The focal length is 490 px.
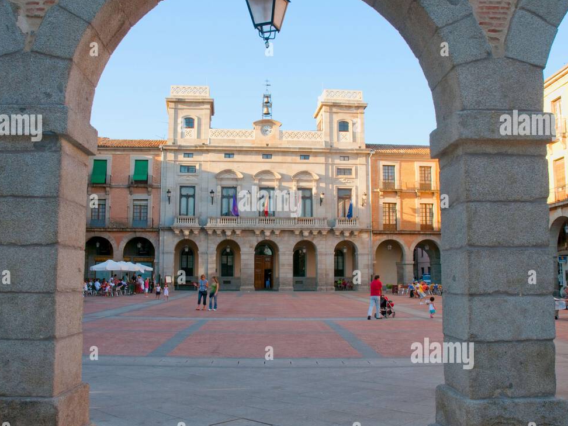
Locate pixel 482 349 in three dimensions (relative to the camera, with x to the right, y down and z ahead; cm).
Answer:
(162, 112, 402)

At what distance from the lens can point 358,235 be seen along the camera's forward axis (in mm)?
41155

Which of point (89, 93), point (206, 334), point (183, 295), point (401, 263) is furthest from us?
point (401, 263)

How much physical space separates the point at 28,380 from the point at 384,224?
40554 millimetres

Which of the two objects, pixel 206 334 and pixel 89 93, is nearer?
pixel 89 93

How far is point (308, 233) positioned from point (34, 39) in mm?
36475

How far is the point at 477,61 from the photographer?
4.28 metres

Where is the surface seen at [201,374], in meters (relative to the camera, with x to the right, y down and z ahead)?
(-1.27, 2.50, 7.49)

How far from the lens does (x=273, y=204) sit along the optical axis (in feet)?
134

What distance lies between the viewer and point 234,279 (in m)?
41.1

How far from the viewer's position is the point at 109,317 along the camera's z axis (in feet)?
54.9

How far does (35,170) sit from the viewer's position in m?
4.09

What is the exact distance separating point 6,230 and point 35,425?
1.60 metres

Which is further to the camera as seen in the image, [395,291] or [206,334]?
[395,291]

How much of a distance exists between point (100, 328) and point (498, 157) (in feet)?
39.0

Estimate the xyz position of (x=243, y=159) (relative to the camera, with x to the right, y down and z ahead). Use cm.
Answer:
(-336, -442, 4109)

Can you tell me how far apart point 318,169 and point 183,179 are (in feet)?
37.2

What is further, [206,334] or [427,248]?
[427,248]

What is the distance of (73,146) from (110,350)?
21.1 ft

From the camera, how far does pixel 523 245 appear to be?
13.7 ft

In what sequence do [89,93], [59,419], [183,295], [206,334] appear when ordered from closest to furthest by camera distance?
[59,419] < [89,93] < [206,334] < [183,295]

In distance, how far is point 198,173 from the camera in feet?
134

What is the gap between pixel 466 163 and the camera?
167 inches
